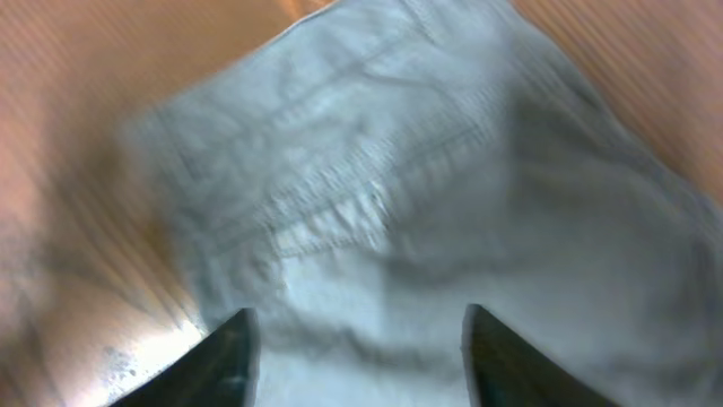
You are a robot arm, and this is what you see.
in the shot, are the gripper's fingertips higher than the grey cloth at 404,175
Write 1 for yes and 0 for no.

0

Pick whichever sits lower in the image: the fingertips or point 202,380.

point 202,380

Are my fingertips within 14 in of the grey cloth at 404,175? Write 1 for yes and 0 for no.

1

